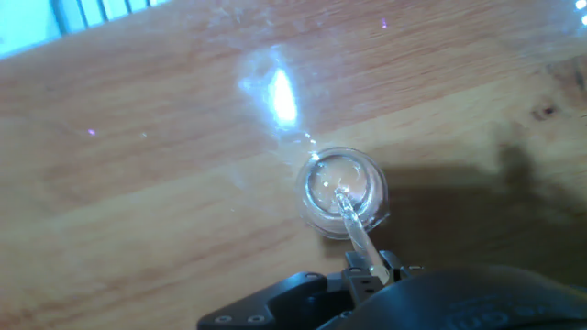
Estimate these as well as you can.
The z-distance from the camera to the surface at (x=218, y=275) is 16.7 in.
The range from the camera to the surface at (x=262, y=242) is 16.5 in.
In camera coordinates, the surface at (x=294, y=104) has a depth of 15.9 in.
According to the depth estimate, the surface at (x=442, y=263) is 16.1 in from the camera.
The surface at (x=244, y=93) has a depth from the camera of 16.0 in.
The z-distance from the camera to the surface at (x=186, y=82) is 16.1 in.
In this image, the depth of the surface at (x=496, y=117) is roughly 15.5 in.
